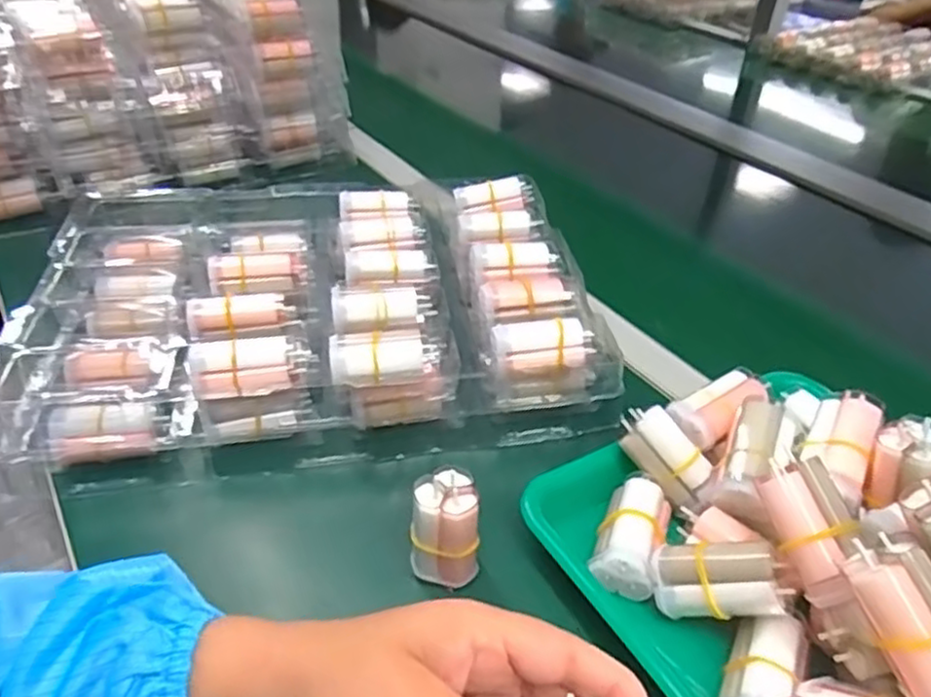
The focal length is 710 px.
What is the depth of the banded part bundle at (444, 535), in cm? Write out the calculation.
Opposite edges: (446, 466), (446, 588)
Physical size ≈ 6.6 cm
Apparent size = 588 - 466 = 122 px
Distance = focal length · physical size / apparent size = 710 · 6.6 / 122 = 38.4 cm
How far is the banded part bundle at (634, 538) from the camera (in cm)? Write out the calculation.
Opposite edges: (650, 479), (618, 595)
Physical size ≈ 7.0 cm
Apparent size = √((650 - 618)² + (595 - 479)²) = 120 px
Distance = focal length · physical size / apparent size = 710 · 7.0 / 120 = 41.4 cm
